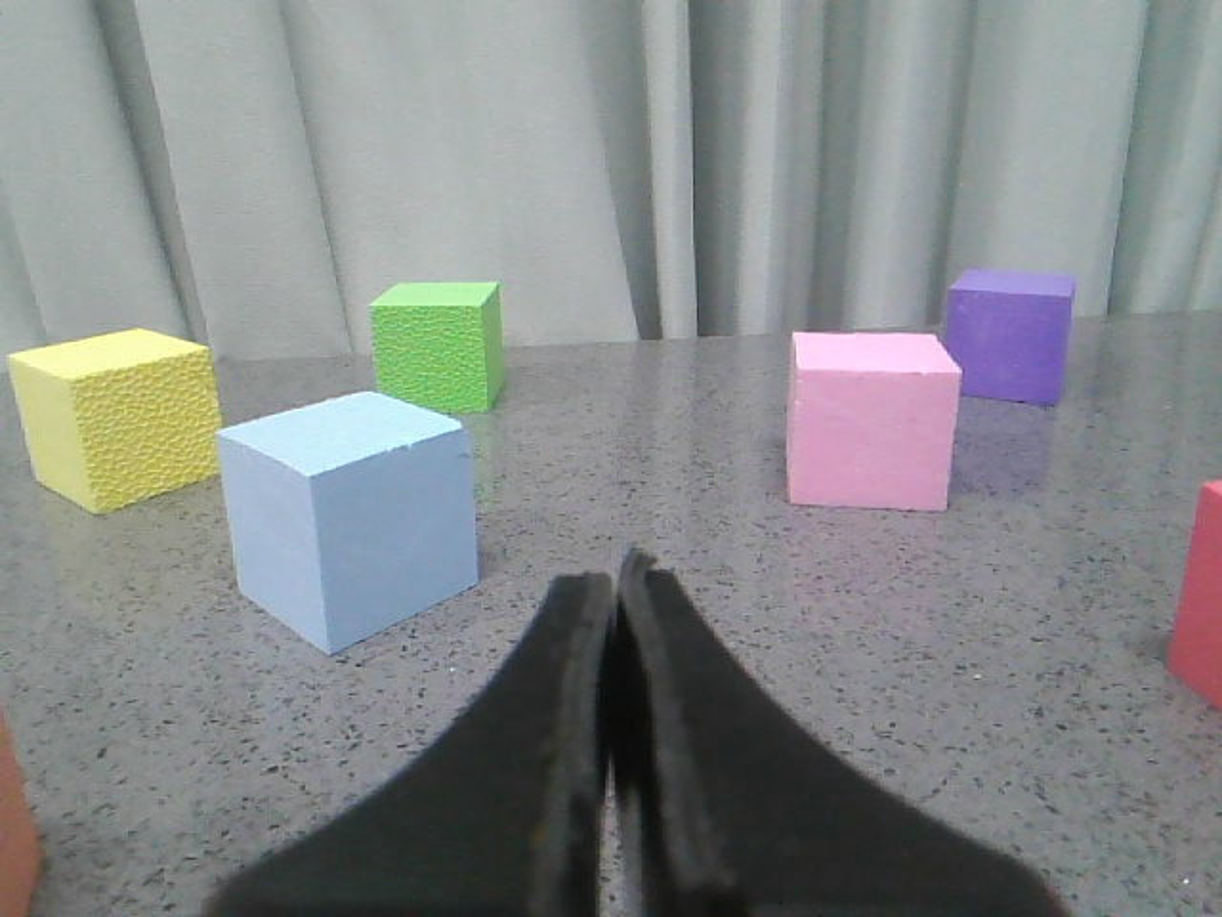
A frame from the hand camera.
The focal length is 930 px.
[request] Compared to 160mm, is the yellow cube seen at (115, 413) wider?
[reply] No
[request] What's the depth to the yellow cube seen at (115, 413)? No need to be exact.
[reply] 15in
